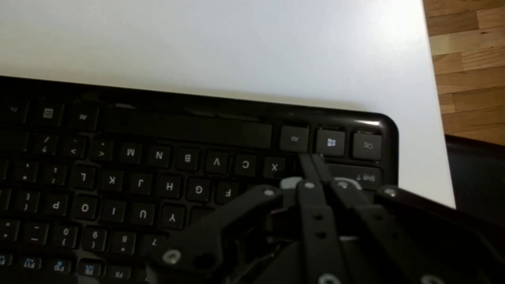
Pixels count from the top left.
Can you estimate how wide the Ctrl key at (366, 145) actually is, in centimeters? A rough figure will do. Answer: 2 cm.
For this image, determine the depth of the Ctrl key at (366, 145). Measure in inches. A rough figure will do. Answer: 7 in.
